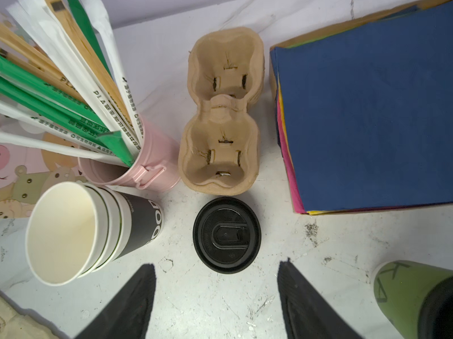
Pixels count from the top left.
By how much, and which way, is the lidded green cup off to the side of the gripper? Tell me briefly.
Looks like 163 mm right.
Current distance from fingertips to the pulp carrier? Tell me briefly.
Looks like 194 mm.
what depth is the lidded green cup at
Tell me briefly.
Maybe 164 mm.
